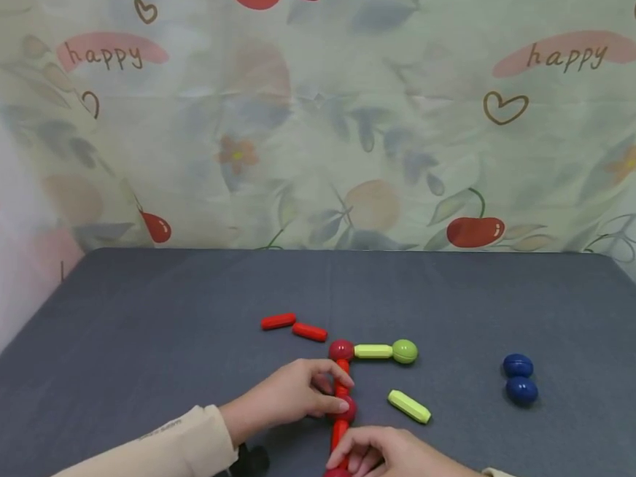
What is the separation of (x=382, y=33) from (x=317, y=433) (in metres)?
0.580

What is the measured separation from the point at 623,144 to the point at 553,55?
20.2cm

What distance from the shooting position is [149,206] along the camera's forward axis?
659mm

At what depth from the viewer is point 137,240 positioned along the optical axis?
799 mm

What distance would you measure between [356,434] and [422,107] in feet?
1.576

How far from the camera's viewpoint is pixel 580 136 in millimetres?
531

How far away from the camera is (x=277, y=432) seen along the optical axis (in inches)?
17.10

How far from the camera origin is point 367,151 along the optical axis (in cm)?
60.2

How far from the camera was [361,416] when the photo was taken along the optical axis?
445mm

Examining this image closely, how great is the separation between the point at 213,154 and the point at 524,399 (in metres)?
0.590

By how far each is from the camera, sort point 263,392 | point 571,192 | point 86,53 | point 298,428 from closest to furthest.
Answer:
point 263,392 → point 298,428 → point 86,53 → point 571,192

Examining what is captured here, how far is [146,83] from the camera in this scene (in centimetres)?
51.7

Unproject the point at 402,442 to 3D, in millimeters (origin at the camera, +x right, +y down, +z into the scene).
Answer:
(81, 217, 348)

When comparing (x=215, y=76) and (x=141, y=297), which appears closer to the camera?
(x=215, y=76)

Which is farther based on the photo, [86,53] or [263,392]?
[86,53]

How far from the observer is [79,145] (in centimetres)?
64.5

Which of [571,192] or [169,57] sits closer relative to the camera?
[169,57]

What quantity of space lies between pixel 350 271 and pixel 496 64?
0.404 meters

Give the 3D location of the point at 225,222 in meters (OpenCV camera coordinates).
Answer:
(-0.179, -0.034, 0.699)

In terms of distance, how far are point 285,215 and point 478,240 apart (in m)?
0.364

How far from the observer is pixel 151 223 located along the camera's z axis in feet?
2.275

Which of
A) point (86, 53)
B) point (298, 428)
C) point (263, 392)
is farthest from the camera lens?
point (86, 53)

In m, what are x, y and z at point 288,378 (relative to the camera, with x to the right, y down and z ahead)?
(-0.032, 0.165, 0.382)
